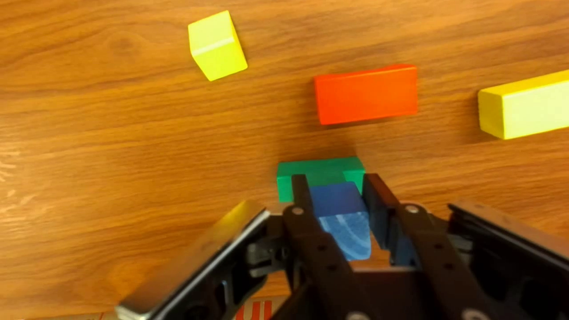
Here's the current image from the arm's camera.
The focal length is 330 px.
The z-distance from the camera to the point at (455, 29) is 213 millimeters.
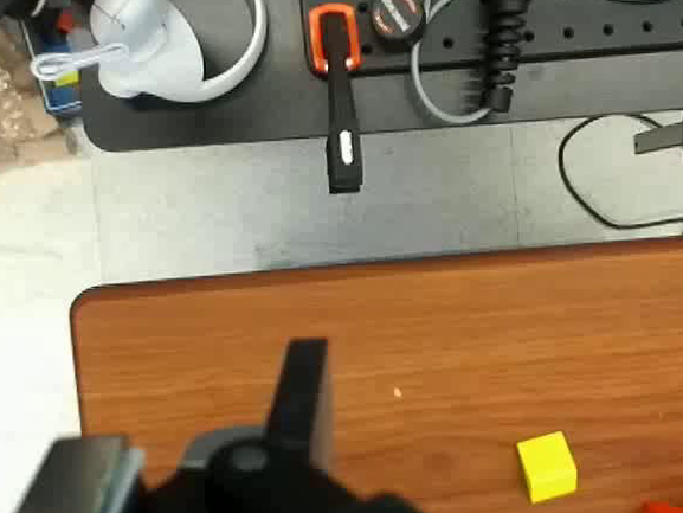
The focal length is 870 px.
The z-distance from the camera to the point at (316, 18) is 535 millimeters.
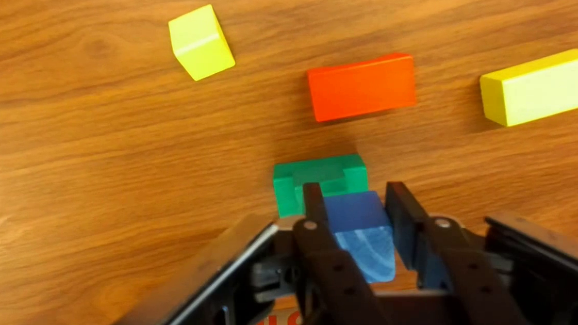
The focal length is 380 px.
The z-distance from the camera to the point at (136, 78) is 251 millimeters.
